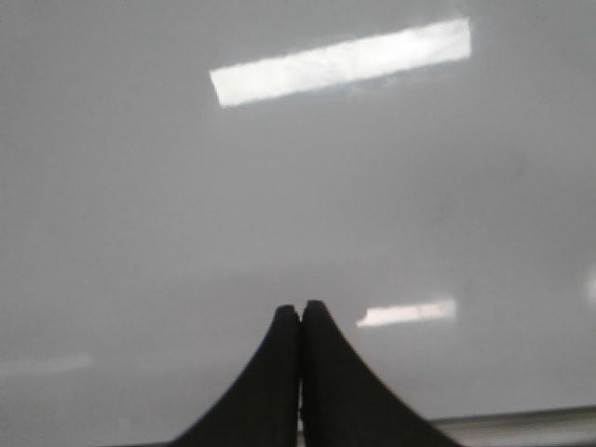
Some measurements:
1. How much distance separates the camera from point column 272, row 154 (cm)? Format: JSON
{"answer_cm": 27.7}
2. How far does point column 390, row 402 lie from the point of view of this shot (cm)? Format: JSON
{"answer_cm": 7.2}
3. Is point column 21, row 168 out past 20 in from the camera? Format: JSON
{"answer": false}
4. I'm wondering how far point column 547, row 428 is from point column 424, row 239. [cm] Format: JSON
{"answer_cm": 11.6}
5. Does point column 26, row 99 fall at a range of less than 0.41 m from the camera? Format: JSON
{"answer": true}
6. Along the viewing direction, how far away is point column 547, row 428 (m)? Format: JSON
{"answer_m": 0.242}
